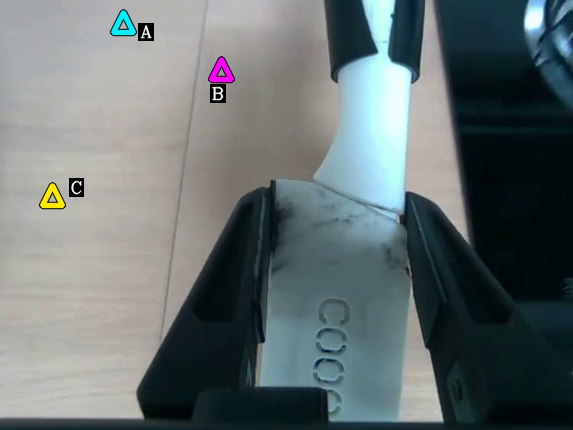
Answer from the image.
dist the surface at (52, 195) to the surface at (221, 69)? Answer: Roughly 16.4 centimeters
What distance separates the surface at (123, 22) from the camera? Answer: Roughly 35.6 centimeters
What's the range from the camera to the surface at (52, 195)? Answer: Roughly 29.4 centimeters
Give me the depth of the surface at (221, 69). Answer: Roughly 33.3 centimeters
